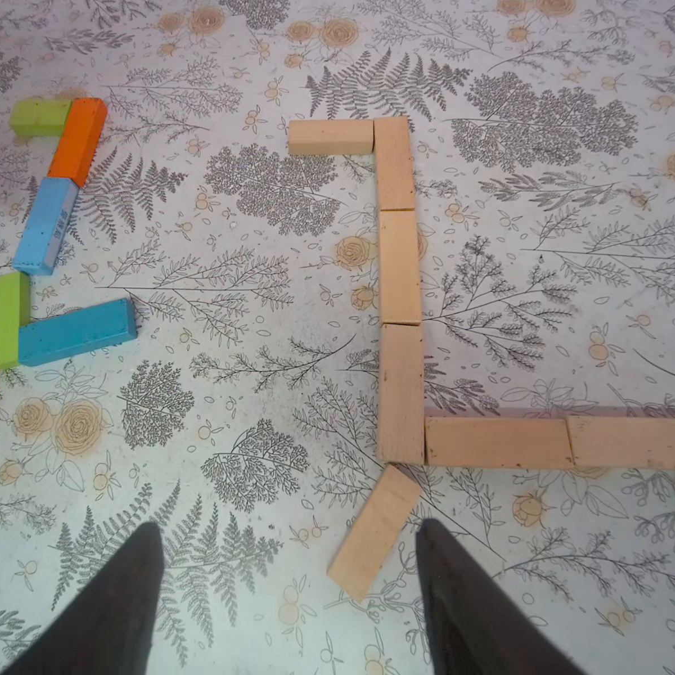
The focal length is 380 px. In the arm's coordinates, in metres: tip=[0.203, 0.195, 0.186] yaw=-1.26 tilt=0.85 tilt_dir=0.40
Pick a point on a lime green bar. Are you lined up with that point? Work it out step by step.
Lime green bar: at (10, 284)
Spot straight below the gripper: (313, 513)
Gap right in the picture ≈ -0.252 m
Gap up in the picture ≈ 0.160 m
Picture right, in the arm's axes = (cos(yaw), sin(yaw)) = (cos(-1.26), sin(-1.26)) = (0.306, -0.952)
Picture up, in the arm's axes = (-sin(yaw), cos(yaw)) = (0.952, 0.306)
Move = gap right × picture right + gap up × picture up = -0.252 × (0.306, -0.952) + 0.160 × (0.952, 0.306) = (0.075, 0.289) m
Goal = tip + move = (0.203, 0.195) + (0.075, 0.289) = (0.278, 0.484) m
Distance to move = √(0.075² + 0.289²) = 0.299 m
Lined up (within 0.02 m)? 0.299 ≥ 0.02, so no
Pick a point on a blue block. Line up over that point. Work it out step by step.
Blue block: at (97, 327)
Spot straight below the gripper: (313, 513)
Gap right in the picture ≈ -0.168 m
Gap up in the picture ≈ 0.123 m
Picture right, in the arm's axes = (cos(yaw), sin(yaw)) = (cos(-1.26), sin(-1.26)) = (0.306, -0.952)
Picture up, in the arm's axes = (-sin(yaw), cos(yaw)) = (0.952, 0.306)
Move = gap right × picture right + gap up × picture up = -0.168 × (0.306, -0.952) + 0.123 × (0.952, 0.306) = (0.066, 0.198) m
Goal = tip + move = (0.203, 0.195) + (0.066, 0.198) = (0.269, 0.393) m
Distance to move = √(0.066² + 0.198²) = 0.209 m
Lined up before moving (within 0.02 m)? 0.209 ≥ 0.02, so no
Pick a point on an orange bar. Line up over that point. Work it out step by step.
Orange bar: at (77, 144)
Spot straight below the gripper: (313, 513)
Gap right in the picture ≈ -0.219 m
Gap up in the picture ≈ 0.296 m
Picture right, in the arm's axes = (cos(yaw), sin(yaw)) = (cos(-1.26), sin(-1.26)) = (0.306, -0.952)
Picture up, in the arm's axes = (-sin(yaw), cos(yaw)) = (0.952, 0.306)
Move = gap right × picture right + gap up × picture up = -0.219 × (0.306, -0.952) + 0.296 × (0.952, 0.306) = (0.215, 0.299) m
Goal = tip + move = (0.203, 0.195) + (0.215, 0.299) = (0.418, 0.494) m
Distance to move = √(0.215² + 0.299²) = 0.368 m
Lined up before moving (within 0.02 m)? 0.368 ≥ 0.02, so no
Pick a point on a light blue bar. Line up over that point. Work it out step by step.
Light blue bar: at (48, 221)
Spot straight below the gripper: (313, 513)
Gap right in the picture ≈ -0.231 m
Gap up in the picture ≈ 0.217 m
Picture right, in the arm's axes = (cos(yaw), sin(yaw)) = (cos(-1.26), sin(-1.26)) = (0.306, -0.952)
Picture up, in the arm's axes = (-sin(yaw), cos(yaw)) = (0.952, 0.306)
Move = gap right × picture right + gap up × picture up = -0.231 × (0.306, -0.952) + 0.217 × (0.952, 0.306) = (0.136, 0.286) m
Goal = tip + move = (0.203, 0.195) + (0.136, 0.286) = (0.339, 0.481) m
Distance to move = √(0.136² + 0.286²) = 0.317 m
Lined up before moving (within 0.02 m)? 0.317 ≥ 0.02, so no
